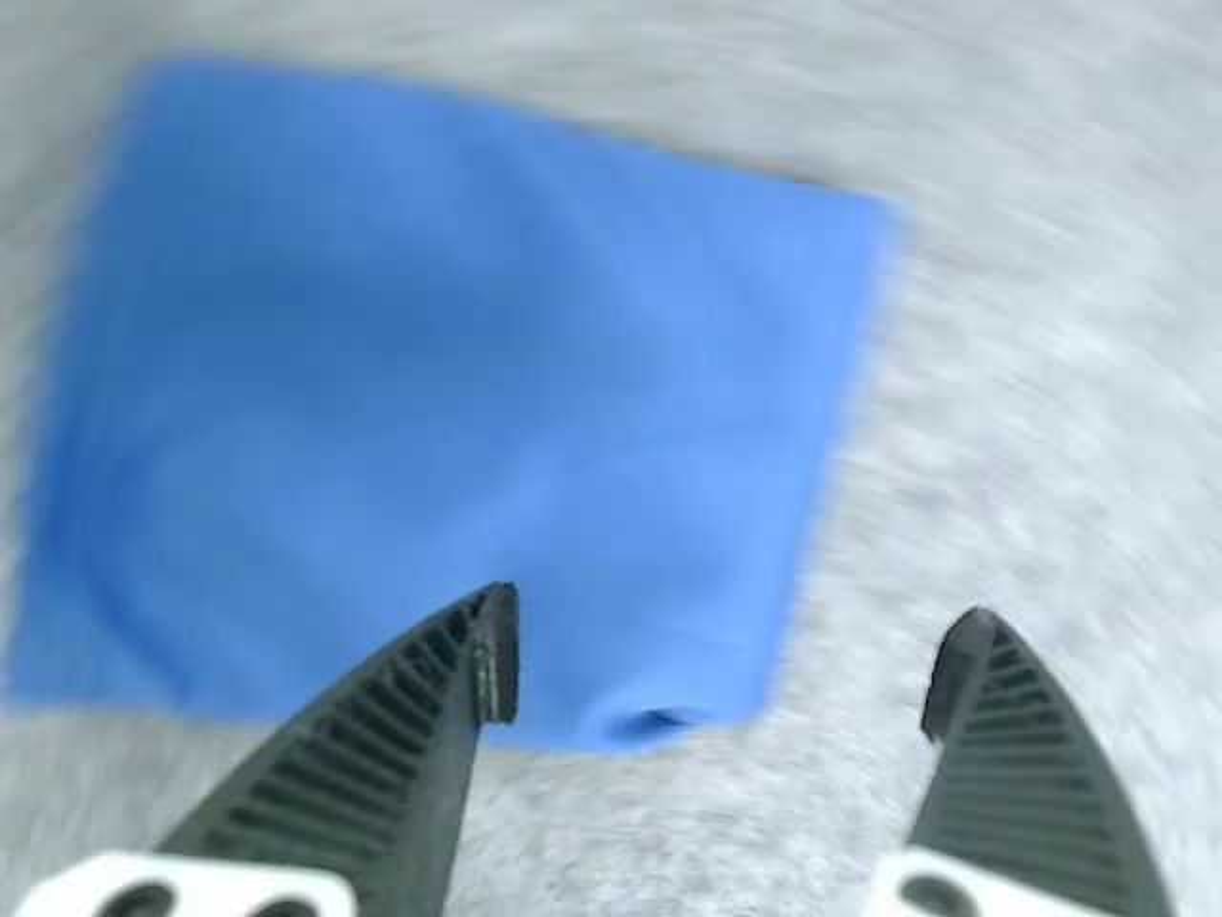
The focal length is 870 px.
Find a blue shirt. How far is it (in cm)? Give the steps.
Location: (459, 381)
Endpoints: (47, 366), (817, 495)
Apparent span = √((817 − 47)² + (495 − 366)²) = 781 px
Real span ≈ 20.1 cm
Distance = focal length × real span / apparent span = 870 × 20.1 / 781 = 22.4 cm
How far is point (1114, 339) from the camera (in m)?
0.210
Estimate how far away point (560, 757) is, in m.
0.231
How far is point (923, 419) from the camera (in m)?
0.215
